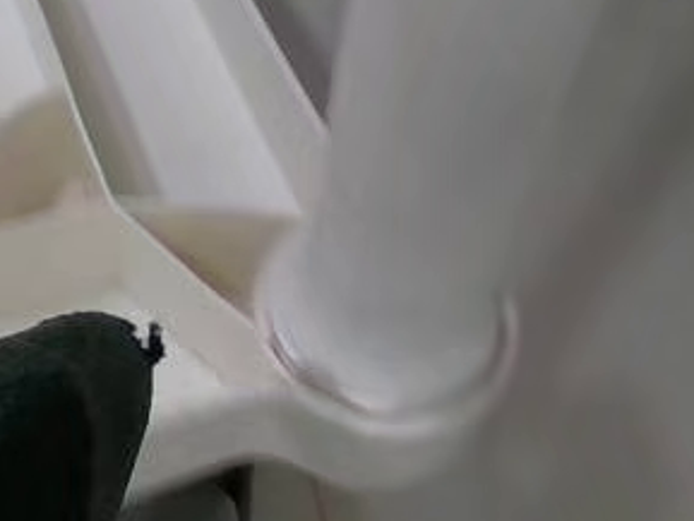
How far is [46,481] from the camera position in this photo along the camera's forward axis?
7.7cm

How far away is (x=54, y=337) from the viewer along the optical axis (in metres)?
0.085

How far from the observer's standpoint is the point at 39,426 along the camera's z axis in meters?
0.076

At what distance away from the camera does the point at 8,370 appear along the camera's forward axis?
7.7cm
